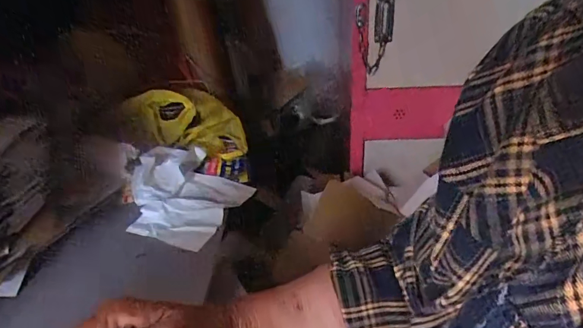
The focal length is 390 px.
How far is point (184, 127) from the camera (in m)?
0.69
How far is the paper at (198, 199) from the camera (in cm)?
63.5
